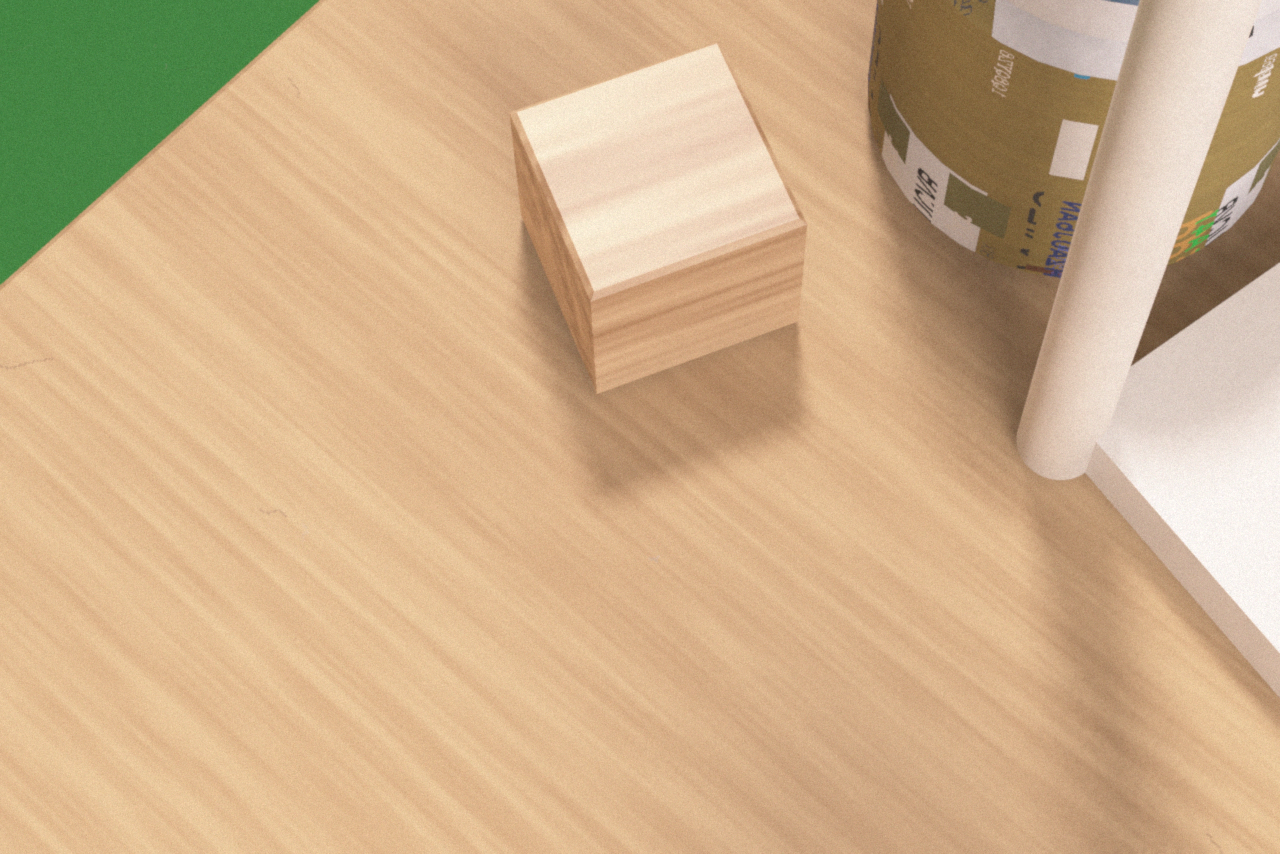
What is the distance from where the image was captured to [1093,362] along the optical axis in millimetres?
461

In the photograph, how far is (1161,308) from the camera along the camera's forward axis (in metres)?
0.524

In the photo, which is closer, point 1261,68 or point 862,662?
point 1261,68

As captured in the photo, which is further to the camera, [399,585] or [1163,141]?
[399,585]

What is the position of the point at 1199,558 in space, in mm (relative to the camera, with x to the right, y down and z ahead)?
(101, 24, 487)

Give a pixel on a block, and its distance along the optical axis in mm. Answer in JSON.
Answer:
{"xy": [659, 215], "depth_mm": 486}

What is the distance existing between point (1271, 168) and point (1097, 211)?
4.69 inches

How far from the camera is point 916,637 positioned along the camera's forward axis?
49.8 cm

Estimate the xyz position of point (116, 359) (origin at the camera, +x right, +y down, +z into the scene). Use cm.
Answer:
(-10.2, -1.3, 52.3)

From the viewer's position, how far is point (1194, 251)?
52.2 cm

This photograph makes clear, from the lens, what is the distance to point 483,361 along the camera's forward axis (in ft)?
1.711

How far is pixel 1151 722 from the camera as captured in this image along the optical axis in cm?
49.0

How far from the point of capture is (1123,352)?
460 mm

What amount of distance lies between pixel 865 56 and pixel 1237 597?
5.46 inches

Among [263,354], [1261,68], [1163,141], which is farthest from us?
[263,354]

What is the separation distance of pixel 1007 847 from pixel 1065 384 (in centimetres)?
8.4

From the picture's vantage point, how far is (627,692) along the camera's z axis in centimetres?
49.4

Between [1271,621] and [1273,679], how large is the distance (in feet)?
0.043
